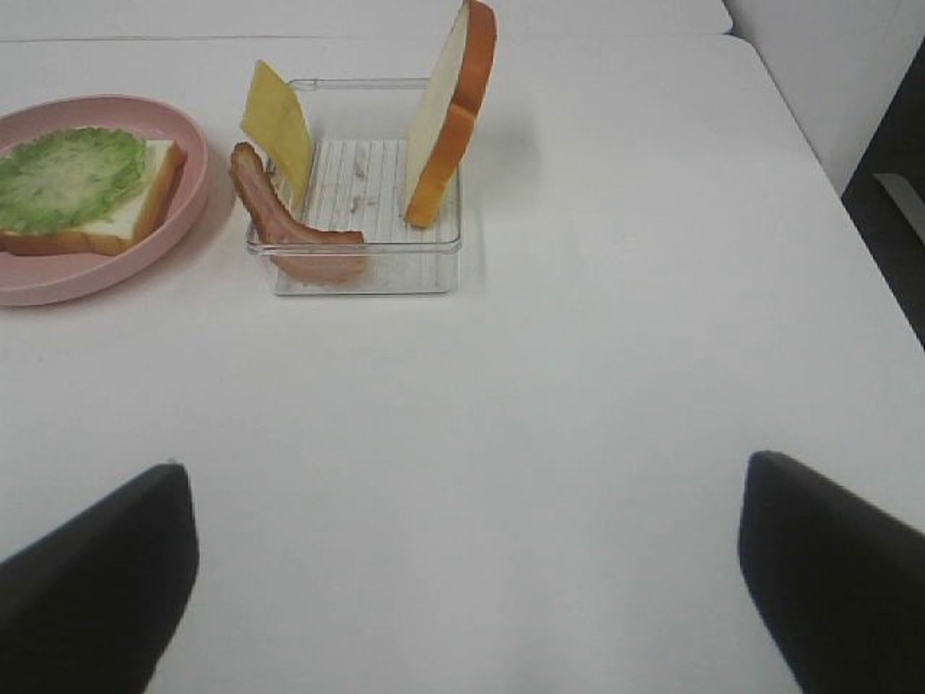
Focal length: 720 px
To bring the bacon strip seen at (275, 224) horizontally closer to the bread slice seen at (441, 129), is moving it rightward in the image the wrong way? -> no
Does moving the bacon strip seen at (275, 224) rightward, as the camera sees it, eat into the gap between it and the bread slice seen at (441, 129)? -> yes
